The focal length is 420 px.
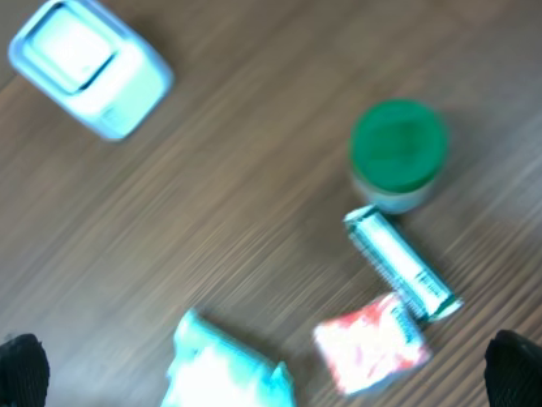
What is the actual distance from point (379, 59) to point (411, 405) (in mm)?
309

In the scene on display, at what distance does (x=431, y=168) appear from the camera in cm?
28.8

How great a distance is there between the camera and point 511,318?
324 mm

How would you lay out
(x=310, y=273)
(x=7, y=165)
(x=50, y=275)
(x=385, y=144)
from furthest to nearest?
(x=7, y=165) > (x=50, y=275) > (x=310, y=273) > (x=385, y=144)

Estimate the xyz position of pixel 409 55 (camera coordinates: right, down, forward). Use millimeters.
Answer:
(133, -142, 406)

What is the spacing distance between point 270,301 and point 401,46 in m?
0.274

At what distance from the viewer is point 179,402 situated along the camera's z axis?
332mm

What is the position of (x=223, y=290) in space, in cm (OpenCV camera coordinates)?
(-4.4, 8.0, 38.8)

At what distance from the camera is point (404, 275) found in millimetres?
321

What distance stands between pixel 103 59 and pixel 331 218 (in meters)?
0.270

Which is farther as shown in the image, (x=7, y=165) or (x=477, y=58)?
(x=7, y=165)

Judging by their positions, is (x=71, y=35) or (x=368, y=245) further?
(x=71, y=35)

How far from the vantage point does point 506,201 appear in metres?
0.348

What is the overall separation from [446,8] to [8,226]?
518mm

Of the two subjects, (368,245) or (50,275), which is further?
(50,275)

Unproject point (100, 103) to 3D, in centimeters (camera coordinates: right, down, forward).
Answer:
(-16.7, -9.8, 41.3)

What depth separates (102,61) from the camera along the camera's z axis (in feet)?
1.359

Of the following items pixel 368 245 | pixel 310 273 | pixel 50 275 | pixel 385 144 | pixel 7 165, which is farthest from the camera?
pixel 7 165

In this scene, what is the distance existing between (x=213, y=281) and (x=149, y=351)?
88mm

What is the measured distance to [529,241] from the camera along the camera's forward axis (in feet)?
1.100

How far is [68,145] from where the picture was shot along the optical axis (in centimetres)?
48.2

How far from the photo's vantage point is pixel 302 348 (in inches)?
14.00

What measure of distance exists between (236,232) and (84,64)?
0.223 m
